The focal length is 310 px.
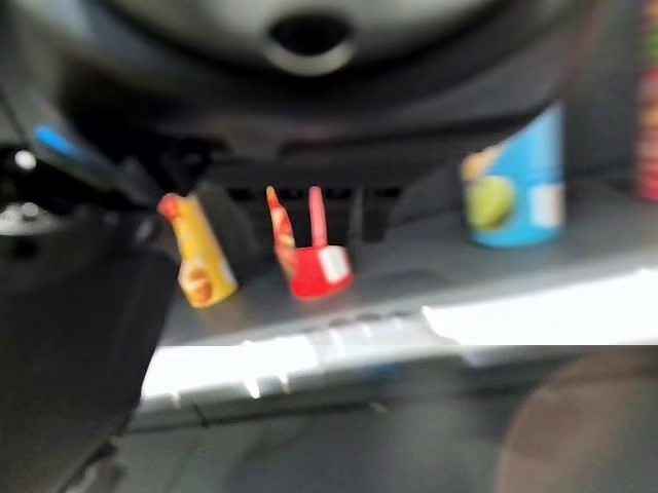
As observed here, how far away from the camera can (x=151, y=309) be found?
0.250 feet

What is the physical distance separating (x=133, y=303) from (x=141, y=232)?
0.054ft

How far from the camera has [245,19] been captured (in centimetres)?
3.9

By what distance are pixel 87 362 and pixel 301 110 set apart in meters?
0.066

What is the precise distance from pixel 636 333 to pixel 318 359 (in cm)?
16.7

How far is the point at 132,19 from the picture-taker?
1.54 inches

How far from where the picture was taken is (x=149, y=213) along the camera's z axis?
71 mm

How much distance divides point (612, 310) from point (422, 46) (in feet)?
0.575

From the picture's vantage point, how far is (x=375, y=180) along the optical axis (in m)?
0.079

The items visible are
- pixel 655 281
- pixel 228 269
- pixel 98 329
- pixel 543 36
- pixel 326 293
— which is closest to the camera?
pixel 543 36

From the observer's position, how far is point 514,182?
0.250 m

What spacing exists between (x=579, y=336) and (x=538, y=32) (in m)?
0.173

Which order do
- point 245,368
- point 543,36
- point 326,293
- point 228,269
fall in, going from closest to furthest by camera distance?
point 543,36 < point 245,368 < point 326,293 < point 228,269

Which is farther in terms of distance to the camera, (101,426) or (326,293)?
(326,293)

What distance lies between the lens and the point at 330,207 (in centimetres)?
11.4

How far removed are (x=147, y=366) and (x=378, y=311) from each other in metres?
0.175

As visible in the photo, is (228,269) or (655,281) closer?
(655,281)

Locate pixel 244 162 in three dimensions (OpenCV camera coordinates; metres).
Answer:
(-0.018, -0.020, 0.066)

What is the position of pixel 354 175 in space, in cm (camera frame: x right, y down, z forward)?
(0.6, -2.0, 7.4)

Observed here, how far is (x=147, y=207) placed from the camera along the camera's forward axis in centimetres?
6.9

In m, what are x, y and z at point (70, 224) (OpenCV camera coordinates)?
(-0.048, -0.006, 0.057)

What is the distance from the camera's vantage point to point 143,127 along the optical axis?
5.4cm

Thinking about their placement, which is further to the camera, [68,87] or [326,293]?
[326,293]
